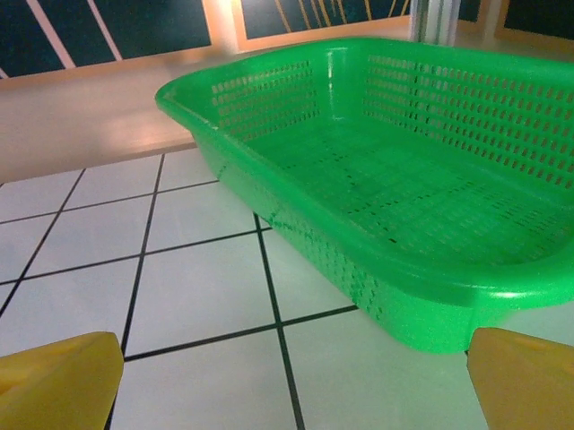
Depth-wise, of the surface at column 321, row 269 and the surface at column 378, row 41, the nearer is the surface at column 321, row 269.
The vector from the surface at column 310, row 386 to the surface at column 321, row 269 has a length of 7.7 cm.
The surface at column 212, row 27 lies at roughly 40.9 cm from the camera.
